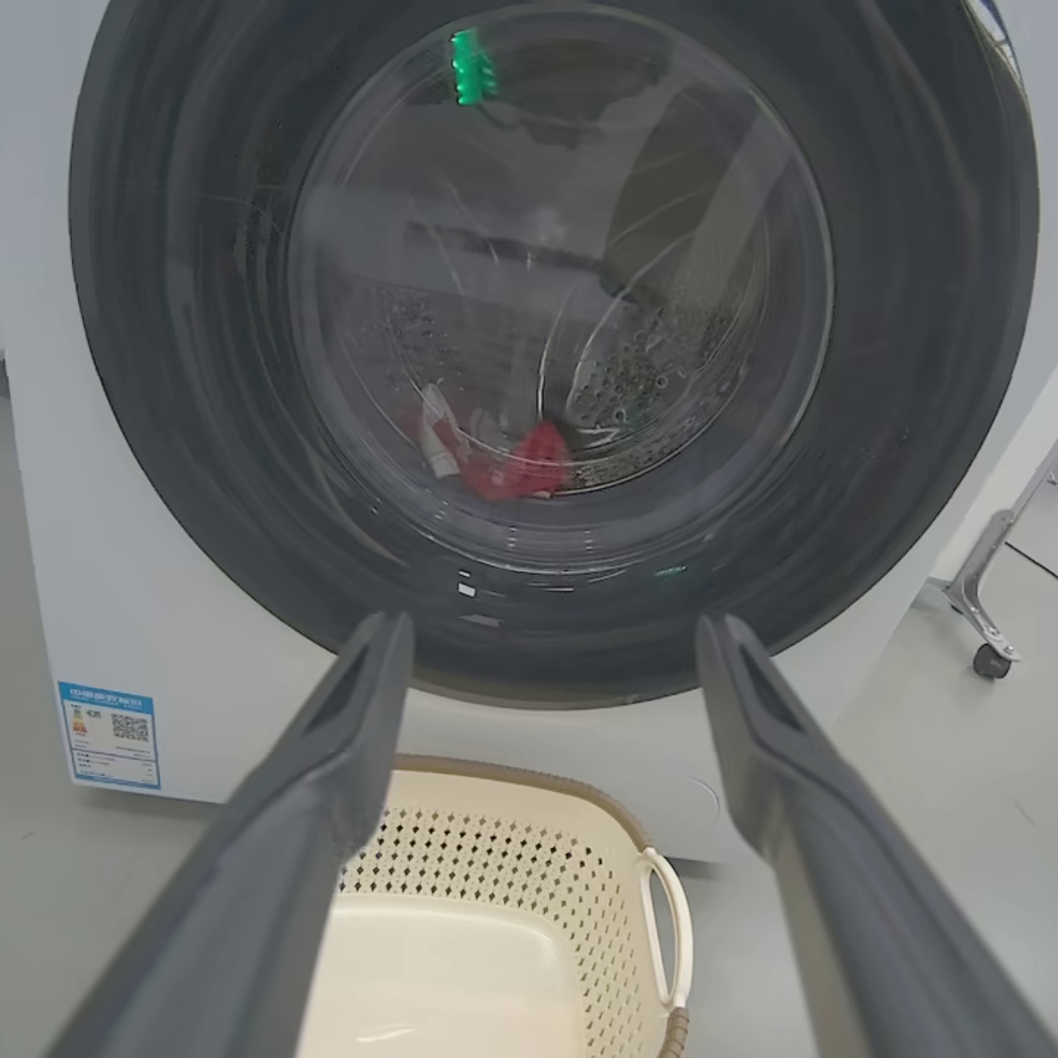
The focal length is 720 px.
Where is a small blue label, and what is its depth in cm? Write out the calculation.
Location: (106, 714)
Endpoints: (66, 739), (155, 731)
Apparent size = sqrt((155 - 66)**2 + (739 - 731)**2) = 89 px
Actual size ~ 6.9 cm
Distance from the camera = focal length * actual size / apparent size = 720 * 6.9 / 89 = 55.8 cm
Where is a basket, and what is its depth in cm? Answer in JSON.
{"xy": [491, 957], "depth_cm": 55.6}
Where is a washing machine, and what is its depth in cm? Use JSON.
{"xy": [544, 310], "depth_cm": 45.1}
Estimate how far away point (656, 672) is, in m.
0.456
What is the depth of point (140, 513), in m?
0.424
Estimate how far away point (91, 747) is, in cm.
52.7
